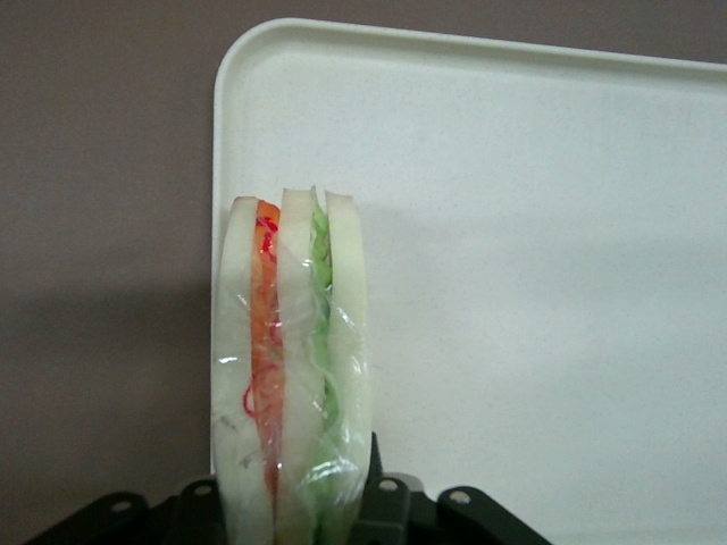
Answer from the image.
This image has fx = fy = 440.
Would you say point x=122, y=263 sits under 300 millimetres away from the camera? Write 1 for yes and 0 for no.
1
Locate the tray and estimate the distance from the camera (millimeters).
x=523, y=228, 218 millimetres
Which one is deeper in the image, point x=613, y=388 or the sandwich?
point x=613, y=388
